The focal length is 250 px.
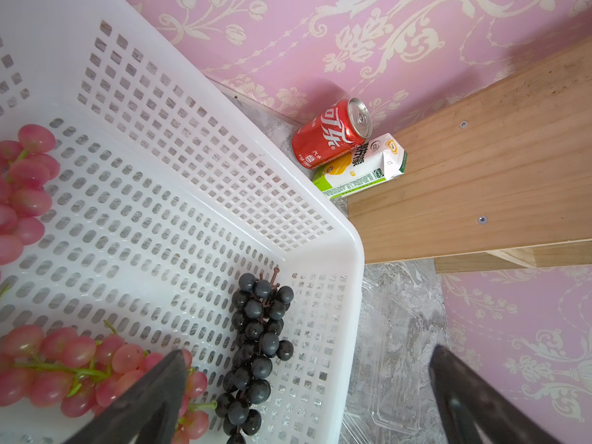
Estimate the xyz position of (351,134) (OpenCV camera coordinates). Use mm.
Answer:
(74, -107, 323)

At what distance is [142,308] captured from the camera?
0.751 ft

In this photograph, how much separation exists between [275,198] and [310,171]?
0.164 meters

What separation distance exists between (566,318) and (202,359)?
2.591 ft

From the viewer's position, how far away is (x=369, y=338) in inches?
17.30

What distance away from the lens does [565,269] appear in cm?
55.9

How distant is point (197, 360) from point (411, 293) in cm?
48.7

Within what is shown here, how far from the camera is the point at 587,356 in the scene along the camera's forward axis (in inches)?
20.55

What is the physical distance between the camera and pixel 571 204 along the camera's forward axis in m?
0.239

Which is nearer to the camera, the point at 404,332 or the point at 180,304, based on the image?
the point at 180,304

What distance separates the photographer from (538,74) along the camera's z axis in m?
0.275

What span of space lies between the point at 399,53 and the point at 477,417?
36.8 centimetres

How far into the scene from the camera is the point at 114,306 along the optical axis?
21.7cm

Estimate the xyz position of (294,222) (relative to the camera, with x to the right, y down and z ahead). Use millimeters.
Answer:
(-1, 0, 291)

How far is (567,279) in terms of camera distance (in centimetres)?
55.6

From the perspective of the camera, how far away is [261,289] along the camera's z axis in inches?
10.72

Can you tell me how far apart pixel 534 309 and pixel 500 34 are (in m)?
0.624

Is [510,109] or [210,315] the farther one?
[510,109]

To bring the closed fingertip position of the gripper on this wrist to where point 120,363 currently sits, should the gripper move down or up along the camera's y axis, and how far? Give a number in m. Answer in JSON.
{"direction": "down", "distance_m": 0.043}

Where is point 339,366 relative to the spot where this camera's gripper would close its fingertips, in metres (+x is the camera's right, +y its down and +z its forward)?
(0.037, 0.080, 0.141)

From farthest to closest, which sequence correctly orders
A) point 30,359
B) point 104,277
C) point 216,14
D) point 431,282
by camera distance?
point 431,282 > point 216,14 > point 104,277 > point 30,359

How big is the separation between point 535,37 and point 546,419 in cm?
76.5

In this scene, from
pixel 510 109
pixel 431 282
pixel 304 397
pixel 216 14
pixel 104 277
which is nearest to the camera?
pixel 104 277

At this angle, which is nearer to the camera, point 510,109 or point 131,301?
point 131,301

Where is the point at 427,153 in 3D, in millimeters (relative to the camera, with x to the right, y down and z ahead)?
(199, -97, 365)

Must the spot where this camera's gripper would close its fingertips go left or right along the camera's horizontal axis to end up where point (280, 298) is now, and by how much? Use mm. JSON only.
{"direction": "left", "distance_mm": 22}

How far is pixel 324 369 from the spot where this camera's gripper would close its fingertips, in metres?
0.173
